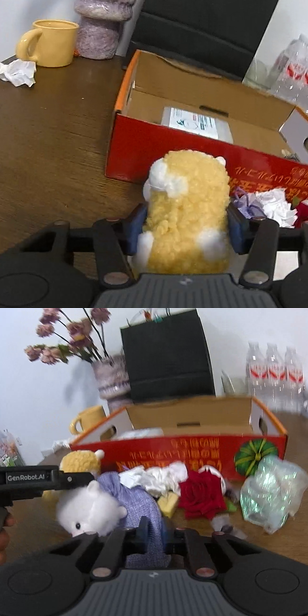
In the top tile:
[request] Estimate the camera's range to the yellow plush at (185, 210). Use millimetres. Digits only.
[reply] 121
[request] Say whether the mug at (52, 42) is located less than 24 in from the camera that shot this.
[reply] Yes
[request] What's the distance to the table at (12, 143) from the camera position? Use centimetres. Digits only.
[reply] 22.5
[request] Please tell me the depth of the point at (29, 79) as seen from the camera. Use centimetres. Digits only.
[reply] 31.0
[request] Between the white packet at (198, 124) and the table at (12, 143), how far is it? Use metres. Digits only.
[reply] 0.210
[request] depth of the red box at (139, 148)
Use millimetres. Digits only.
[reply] 201
